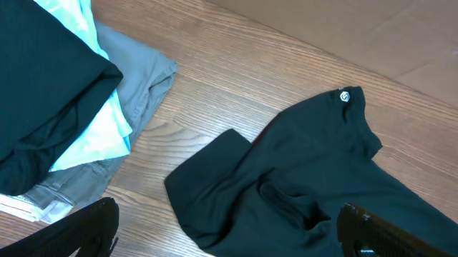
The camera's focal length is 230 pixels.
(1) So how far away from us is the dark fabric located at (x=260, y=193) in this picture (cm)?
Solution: Approximately 38.7 cm.
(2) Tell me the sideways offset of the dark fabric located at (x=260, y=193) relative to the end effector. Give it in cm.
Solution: Right: 5.0 cm.
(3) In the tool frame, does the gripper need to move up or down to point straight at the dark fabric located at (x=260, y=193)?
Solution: Down.
